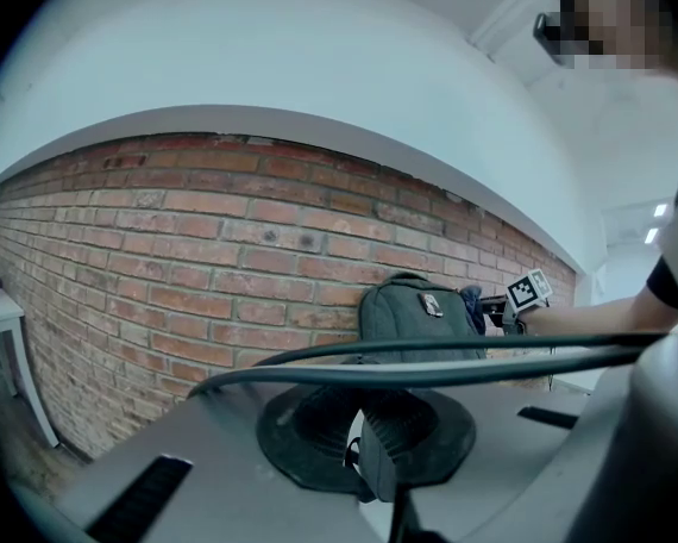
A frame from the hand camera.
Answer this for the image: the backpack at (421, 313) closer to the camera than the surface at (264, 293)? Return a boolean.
True

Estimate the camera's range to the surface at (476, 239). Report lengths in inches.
21.2

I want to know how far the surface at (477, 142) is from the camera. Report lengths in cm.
35.2

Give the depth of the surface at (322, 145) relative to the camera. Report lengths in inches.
14.8

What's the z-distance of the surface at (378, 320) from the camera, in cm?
31.4

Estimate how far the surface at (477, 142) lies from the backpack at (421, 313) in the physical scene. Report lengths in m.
0.498

